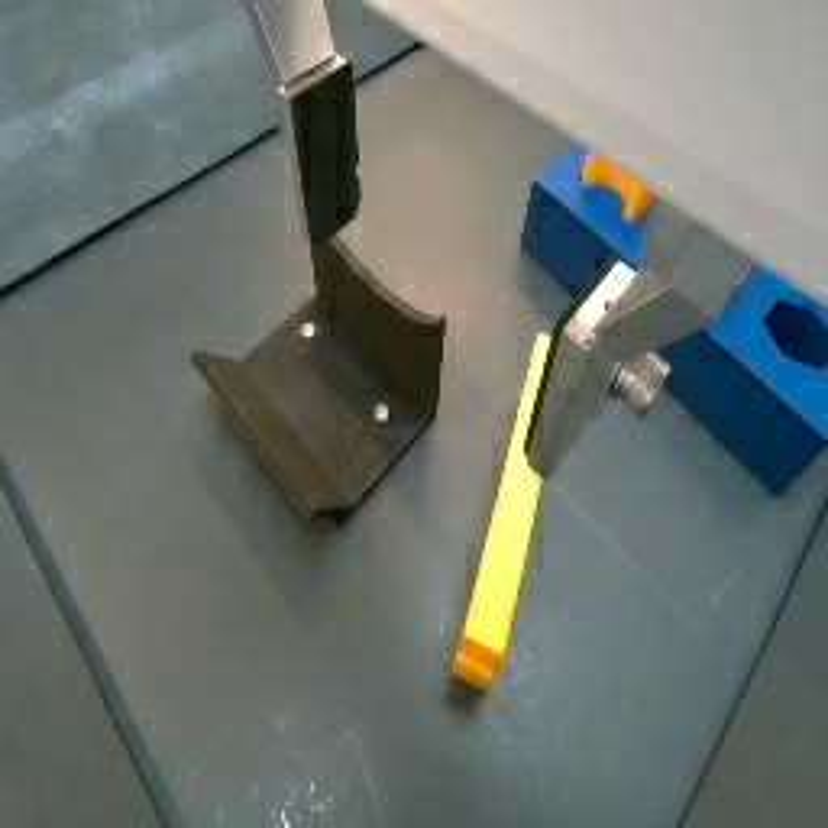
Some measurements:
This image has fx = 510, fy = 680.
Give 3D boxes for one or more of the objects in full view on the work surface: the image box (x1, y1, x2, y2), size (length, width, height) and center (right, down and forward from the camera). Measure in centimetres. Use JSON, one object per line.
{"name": "yellow stick", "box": [453, 333, 550, 689], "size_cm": [12.8, 2.2, 5.4], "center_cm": [5.1, 5.0, 27.8]}
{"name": "black metal bracket", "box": [194, 239, 446, 518], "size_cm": [11.8, 10.5, 6.0], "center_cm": [-6.1, -1.7, 31.7]}

